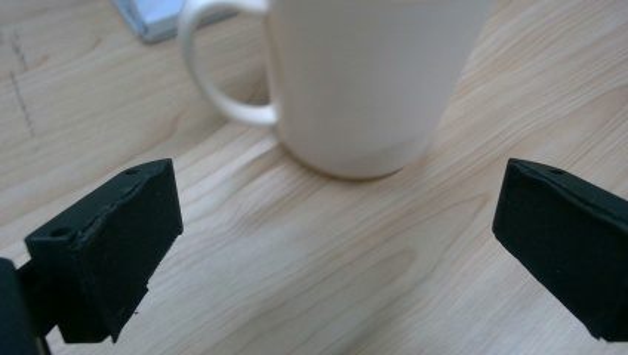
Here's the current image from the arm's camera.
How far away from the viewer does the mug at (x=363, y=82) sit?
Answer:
11 centimeters
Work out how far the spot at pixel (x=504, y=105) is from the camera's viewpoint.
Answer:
19 centimeters
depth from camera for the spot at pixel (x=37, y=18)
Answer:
22 centimeters
